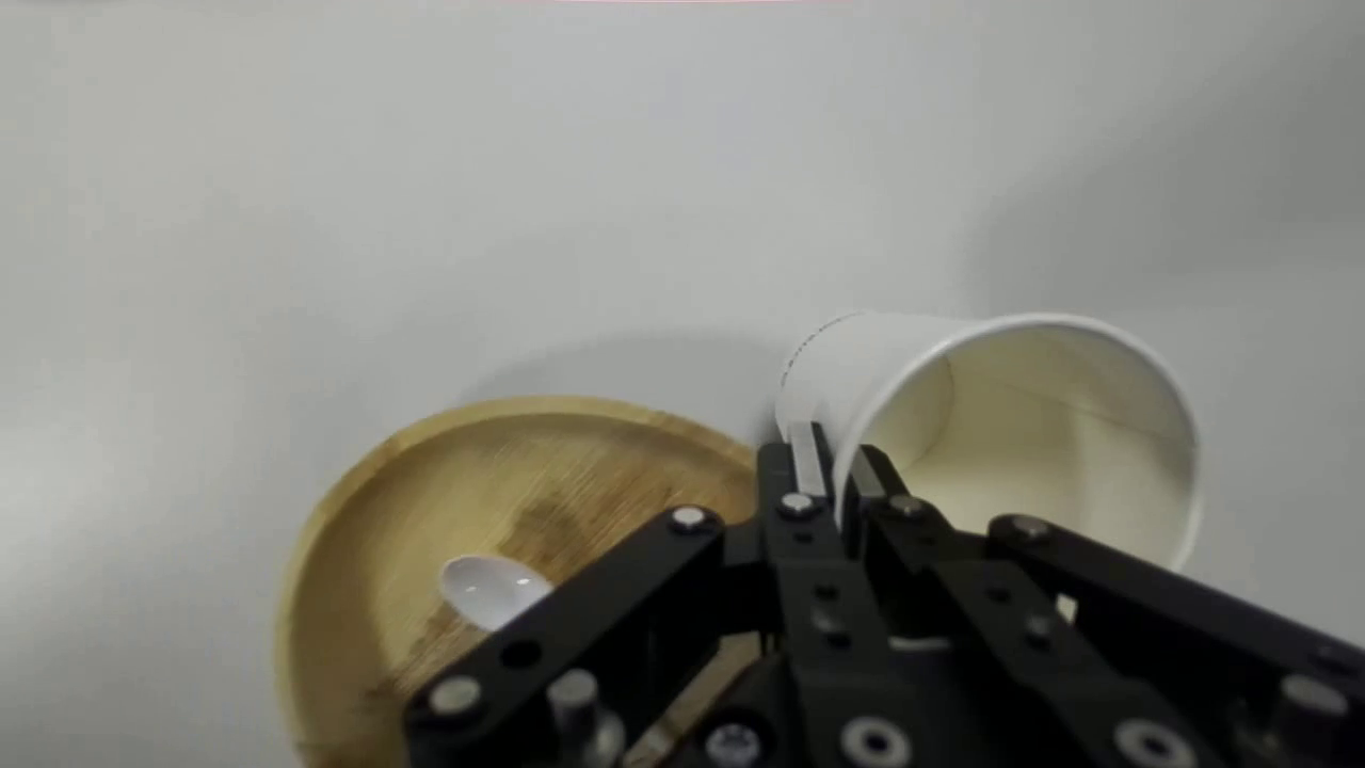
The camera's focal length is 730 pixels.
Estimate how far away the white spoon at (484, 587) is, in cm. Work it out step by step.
Actual size ≈ 3.3 cm
Edges: (455, 609), (519, 562)
Size in the image = √((519 - 455)² + (609 - 562)²) = 79 px
Distance from the camera = focal length · actual size / size in the image = 730 · 3.3 / 79 = 30.5 cm
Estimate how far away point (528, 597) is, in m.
0.293
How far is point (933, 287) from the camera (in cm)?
27.0
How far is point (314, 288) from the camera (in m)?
0.273
